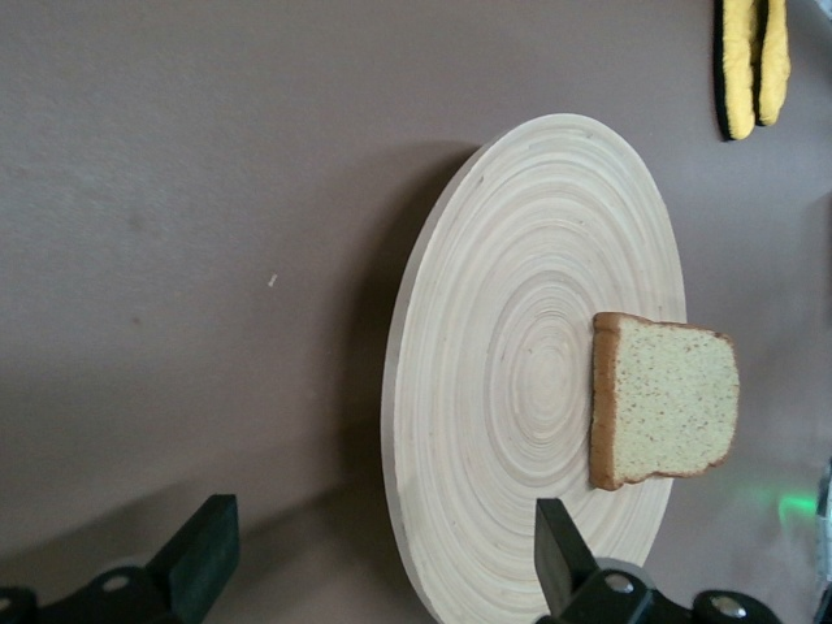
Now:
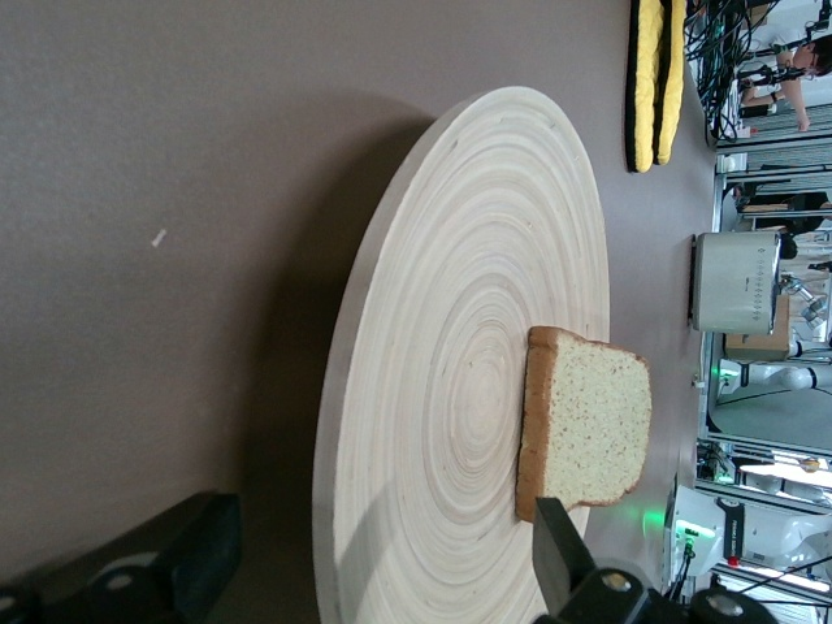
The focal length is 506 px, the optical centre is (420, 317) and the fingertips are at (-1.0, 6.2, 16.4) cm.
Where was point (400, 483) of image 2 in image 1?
[464, 448]
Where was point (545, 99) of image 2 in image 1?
[574, 117]
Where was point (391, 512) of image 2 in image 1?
[457, 470]
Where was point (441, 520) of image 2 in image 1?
[509, 482]
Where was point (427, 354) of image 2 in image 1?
[482, 345]
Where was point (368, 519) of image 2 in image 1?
[432, 471]
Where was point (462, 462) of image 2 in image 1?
[528, 434]
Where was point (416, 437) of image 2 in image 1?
[478, 412]
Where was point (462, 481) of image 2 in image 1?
[529, 450]
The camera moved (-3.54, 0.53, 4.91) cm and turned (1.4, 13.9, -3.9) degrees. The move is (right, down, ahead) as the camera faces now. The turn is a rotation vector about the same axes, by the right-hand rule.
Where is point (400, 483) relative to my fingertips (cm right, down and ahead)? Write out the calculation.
Match in image 1: (464, 448)
Lens distortion: small
With the camera's turn undone = (464, 448) rotated by (-1.4, -13.9, 3.9) degrees = (331, 461)
Disparity in x = 331 − 400 = -69 px
Pixels from centre = 331 − 420 = -89 px
Depth = (focal length × move right − pixels from centre × move ahead) ÷ disparity = (506 × (-3.54) − (-89) × 4.91) ÷ (-69) = (-1791.24 − (-436.99)) ÷ (-69) = -1354.25 ÷ (-69) = 19.6 cm
Right of the camera = (x − centre x) × depth ÷ focal length = (400 − 420) × 19.6 ÷ 506 = -0.8 cm
Down from the camera = (y − centre y) × depth ÷ focal length = (483 − 317) × 19.6 ÷ 506 = 6.4 cm
From the fingertips = (right, down, depth) − fingertips = (-0.8, 6.4, 19.6) − (-1.0, 6.2, 16.4) = (0.2, 0.2, 3.2) cm
Between the fingers? no
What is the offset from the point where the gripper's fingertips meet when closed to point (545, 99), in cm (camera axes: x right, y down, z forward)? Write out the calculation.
Match in image 1: (574, 117)
Lens distortion: small
With the camera's turn undone = (574, 117) rotated by (-1.4, -13.9, 3.9) degrees = (458, 146)
Disparity in x = 458 − 545 = -87 px
Pixels from centre = 458 − 420 = 38 px
Depth = (focal length × move right − pixels from centre × move ahead) ÷ disparity = (506 × (-3.54) − 38 × 4.91) ÷ (-87) = (-1791.24 − 186.58) ÷ (-87) = -1977.82 ÷ (-87) = 22.7 cm
Right of the camera = (x − centre x) × depth ÷ focal length = (545 − 420) × 22.7 ÷ 506 = 5.6 cm
Down from the camera = (y − centre y) × depth ÷ focal length = (99 − 317) × 22.7 ÷ 506 = -9.8 cm
From the fingertips = (right, down, depth) − fingertips = (5.6, -9.8, 22.7) − (-1.0, 6.2, 16.4) = (6.6, -16.0, 6.3) cm
Between the fingers? no
